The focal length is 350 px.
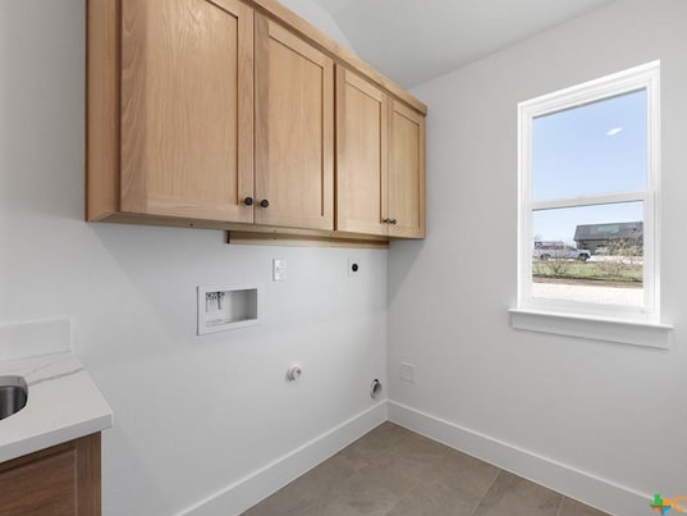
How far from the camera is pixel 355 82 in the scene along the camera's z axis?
6.00ft

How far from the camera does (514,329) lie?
6.63ft

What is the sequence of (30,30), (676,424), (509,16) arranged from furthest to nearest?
(509,16) > (676,424) > (30,30)

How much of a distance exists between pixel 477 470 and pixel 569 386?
73 cm

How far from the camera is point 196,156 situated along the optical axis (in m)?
1.20

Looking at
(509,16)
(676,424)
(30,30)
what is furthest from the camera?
(509,16)

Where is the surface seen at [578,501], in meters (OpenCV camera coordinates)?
(1.22, 1.25, 1.77)

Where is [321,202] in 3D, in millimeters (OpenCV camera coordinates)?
(-102, -259, 1643)

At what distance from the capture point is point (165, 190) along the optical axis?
3.71 ft

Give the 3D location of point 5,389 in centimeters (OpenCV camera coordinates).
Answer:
(-98, 38, 103)

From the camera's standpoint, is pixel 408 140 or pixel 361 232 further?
pixel 408 140

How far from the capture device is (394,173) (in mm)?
2125

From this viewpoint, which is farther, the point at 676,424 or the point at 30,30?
the point at 676,424

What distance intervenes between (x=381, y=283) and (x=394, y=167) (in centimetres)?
89

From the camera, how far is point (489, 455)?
2100 millimetres

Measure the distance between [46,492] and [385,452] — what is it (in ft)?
6.15

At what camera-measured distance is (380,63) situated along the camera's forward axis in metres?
2.44

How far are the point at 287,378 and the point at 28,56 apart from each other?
170cm

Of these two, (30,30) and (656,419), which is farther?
(656,419)

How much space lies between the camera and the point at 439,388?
236 centimetres

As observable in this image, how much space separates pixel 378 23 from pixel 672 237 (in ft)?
6.56

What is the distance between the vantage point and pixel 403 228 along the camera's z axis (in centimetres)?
219

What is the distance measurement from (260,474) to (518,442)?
147 centimetres
